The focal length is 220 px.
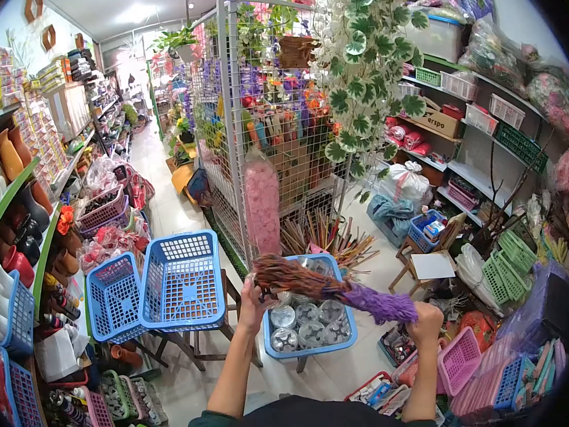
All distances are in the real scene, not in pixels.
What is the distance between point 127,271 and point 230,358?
2.997 feet

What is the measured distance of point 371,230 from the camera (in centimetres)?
213.7

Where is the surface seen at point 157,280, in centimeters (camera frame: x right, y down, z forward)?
(-51.7, 28.1, 75.7)

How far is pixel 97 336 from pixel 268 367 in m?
1.063

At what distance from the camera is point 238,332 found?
1.217ft

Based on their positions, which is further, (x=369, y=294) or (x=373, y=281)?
(x=373, y=281)

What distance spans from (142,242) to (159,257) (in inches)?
35.23

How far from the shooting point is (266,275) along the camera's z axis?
39.9cm

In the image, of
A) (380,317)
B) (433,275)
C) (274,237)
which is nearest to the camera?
(380,317)

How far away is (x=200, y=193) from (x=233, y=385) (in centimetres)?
157.9

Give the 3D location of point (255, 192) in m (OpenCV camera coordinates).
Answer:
(-0.120, -0.088, 0.913)

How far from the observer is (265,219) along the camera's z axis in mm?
986

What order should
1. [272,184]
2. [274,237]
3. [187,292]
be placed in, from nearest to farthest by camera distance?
[187,292] < [272,184] < [274,237]

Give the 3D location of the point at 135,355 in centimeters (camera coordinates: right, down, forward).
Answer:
(-92.7, 92.4, 92.4)

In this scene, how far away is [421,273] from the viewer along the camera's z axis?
1.230m

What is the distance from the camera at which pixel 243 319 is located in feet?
1.244

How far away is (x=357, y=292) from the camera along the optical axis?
37.9cm

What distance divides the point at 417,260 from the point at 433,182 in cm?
113.6

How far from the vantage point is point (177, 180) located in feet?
7.494

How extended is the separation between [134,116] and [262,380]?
6.525 meters

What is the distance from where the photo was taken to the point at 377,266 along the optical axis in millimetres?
1959
